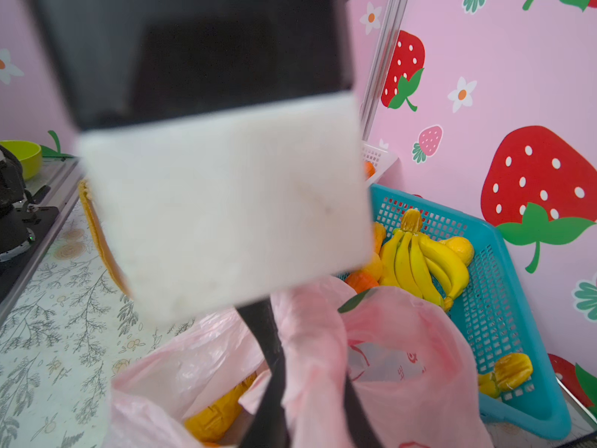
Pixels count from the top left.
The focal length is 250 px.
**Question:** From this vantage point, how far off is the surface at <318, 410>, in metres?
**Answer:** 0.06 metres

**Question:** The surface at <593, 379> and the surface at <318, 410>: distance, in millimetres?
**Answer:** 526 millimetres

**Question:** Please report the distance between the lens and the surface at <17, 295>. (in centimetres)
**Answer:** 36 centimetres

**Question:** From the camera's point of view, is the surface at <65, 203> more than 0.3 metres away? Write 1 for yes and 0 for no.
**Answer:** 1

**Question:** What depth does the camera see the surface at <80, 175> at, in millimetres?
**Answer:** 591 millimetres

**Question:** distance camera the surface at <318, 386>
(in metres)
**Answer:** 0.07 metres

